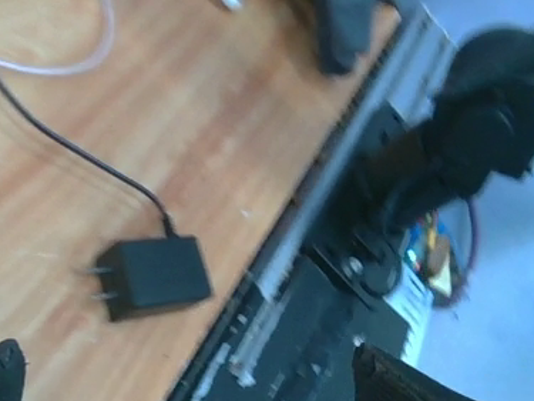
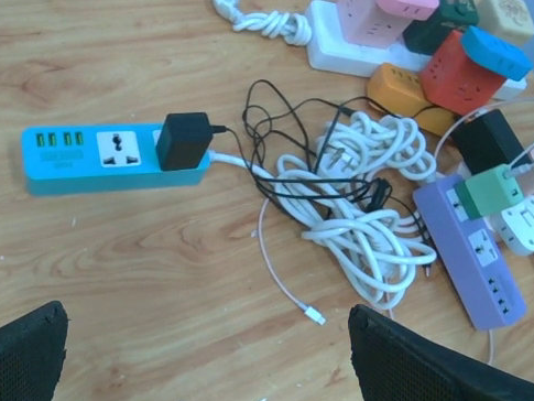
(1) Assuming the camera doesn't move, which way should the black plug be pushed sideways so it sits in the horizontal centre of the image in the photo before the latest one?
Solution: Right
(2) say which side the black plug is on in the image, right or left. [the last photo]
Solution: Left
